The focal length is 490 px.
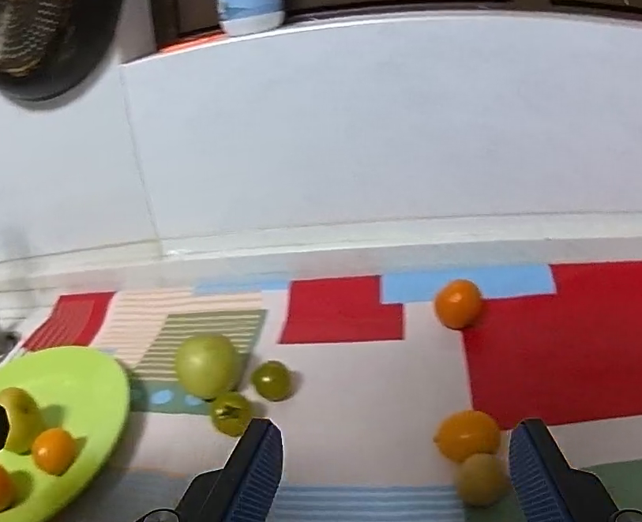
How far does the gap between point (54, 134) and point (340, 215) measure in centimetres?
33.0

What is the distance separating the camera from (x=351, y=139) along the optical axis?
0.43 m

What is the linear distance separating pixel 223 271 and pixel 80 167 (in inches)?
7.86

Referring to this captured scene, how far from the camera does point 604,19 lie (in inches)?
14.11

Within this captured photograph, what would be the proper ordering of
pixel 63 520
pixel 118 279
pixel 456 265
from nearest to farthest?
pixel 63 520 < pixel 456 265 < pixel 118 279

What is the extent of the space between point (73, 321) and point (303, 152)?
1.020 ft

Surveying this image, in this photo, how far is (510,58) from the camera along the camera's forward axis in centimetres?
37.1

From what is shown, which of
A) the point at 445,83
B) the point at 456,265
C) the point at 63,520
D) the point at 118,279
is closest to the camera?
the point at 63,520

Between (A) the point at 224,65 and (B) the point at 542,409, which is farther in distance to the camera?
(A) the point at 224,65

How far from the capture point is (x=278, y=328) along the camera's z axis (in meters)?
0.43

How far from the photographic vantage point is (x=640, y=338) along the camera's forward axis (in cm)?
32.7

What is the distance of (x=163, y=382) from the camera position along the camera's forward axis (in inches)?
15.04

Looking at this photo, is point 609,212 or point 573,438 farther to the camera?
point 609,212

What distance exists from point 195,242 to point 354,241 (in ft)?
0.56

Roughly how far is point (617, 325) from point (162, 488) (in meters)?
0.37

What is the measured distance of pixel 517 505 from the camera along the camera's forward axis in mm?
228

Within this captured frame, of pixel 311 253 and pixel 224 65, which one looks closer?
pixel 224 65

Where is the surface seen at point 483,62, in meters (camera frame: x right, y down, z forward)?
(0.134, -0.173, 0.377)

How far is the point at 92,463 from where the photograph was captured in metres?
0.28

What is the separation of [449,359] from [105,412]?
0.881 feet

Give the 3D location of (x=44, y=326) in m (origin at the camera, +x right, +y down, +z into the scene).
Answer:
(-0.317, 0.067, 0.486)

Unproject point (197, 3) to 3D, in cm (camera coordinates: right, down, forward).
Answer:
(-13.9, -27.1, 45.3)

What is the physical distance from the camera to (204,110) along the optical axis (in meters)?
0.43
